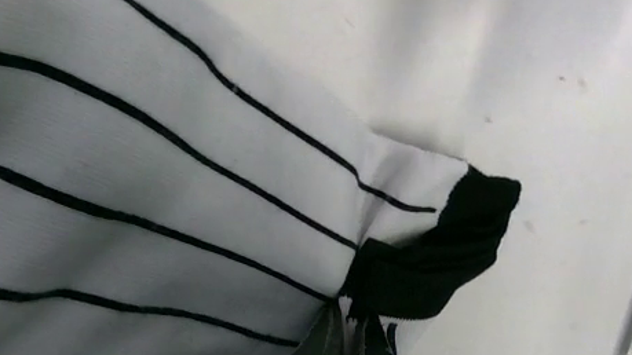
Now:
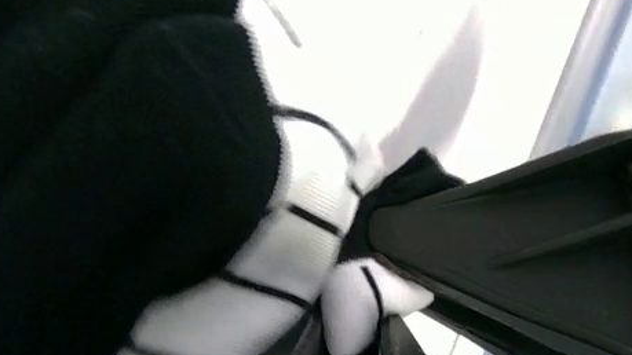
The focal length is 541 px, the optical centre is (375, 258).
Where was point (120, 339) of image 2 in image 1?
moved
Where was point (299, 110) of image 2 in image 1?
moved
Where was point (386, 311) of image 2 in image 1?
moved
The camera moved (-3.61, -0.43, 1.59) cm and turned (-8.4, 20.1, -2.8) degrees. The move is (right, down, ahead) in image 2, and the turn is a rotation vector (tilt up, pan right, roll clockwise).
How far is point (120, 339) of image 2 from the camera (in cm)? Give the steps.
Match in image 1: it moved, so can't triangulate
Depth ≈ 9.1 cm
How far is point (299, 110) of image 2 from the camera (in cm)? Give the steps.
Match in image 1: it moved, so can't triangulate
Depth ≈ 10.1 cm
